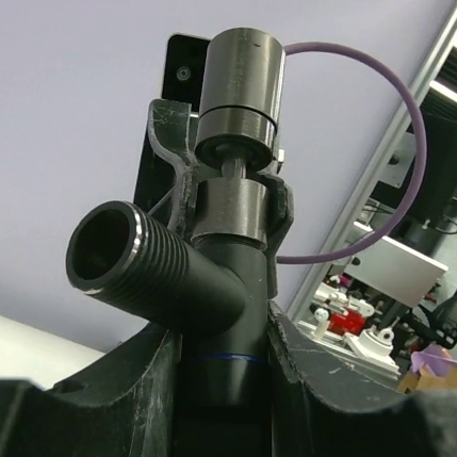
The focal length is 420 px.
Can you estimate how wide the short stubby black cylinder at pixel <126, 261> actually is? (Unit: millimeters) 20
Give me the longest visible dimension of the short stubby black cylinder at pixel <126, 261>. (Unit: millimeters) 46
Give me the range from the camera to the short stubby black cylinder at pixel <126, 261>. (Unit: millimeters) 81
